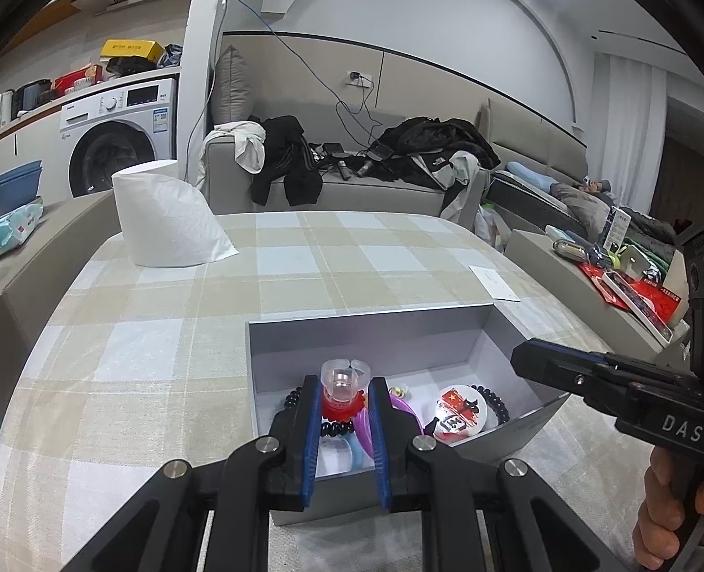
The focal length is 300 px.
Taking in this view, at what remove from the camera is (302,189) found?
45.63 inches

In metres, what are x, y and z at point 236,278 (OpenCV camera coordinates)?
(-0.127, -0.010, 0.317)

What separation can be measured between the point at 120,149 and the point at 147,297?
1.226 metres

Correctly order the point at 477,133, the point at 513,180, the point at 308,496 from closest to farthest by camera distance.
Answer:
1. the point at 308,496
2. the point at 477,133
3. the point at 513,180

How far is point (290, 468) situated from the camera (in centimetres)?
6.8

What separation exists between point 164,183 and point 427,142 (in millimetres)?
1394

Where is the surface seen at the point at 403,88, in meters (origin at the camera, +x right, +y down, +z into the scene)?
(0.355, -1.346, 1.701)

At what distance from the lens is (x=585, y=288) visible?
360 millimetres

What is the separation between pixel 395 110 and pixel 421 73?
37.4cm

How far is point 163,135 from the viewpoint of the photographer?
3.281 feet

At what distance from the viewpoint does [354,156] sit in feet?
4.361

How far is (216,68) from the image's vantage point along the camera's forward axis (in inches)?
39.76

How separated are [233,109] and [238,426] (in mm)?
1447

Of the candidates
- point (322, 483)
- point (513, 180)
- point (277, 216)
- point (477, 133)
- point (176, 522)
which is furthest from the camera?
point (513, 180)

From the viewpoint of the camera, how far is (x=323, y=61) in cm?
147.4

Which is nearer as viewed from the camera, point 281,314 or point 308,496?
point 308,496

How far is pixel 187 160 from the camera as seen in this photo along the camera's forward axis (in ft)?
3.702

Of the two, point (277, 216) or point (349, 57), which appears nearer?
point (277, 216)

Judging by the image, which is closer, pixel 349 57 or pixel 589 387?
pixel 589 387

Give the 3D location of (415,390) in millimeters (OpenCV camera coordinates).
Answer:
(49, 78, 215)

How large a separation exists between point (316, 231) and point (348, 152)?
1167 mm

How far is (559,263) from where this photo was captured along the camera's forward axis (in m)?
0.413

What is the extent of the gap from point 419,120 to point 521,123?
3.844 feet
